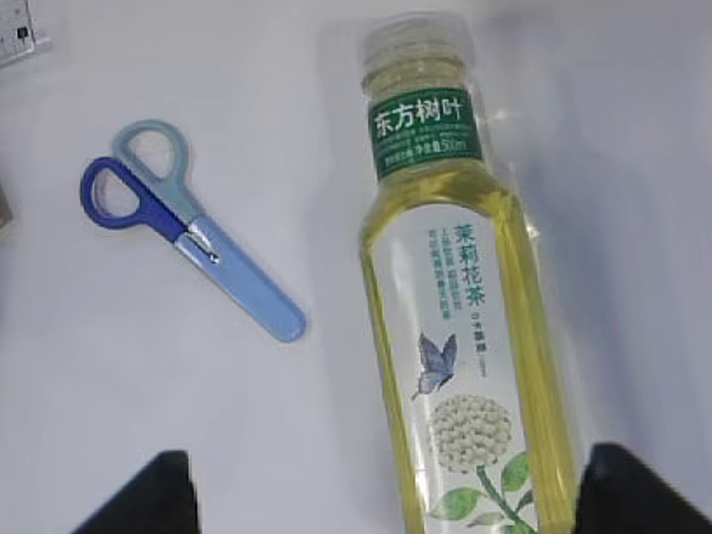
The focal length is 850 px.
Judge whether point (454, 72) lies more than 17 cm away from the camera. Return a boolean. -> true
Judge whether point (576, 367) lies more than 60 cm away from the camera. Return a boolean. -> false
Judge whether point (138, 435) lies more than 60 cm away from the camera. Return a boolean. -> false
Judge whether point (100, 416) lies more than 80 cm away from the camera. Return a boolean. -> false
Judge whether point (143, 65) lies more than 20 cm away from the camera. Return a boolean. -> true
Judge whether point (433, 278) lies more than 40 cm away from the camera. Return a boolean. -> false
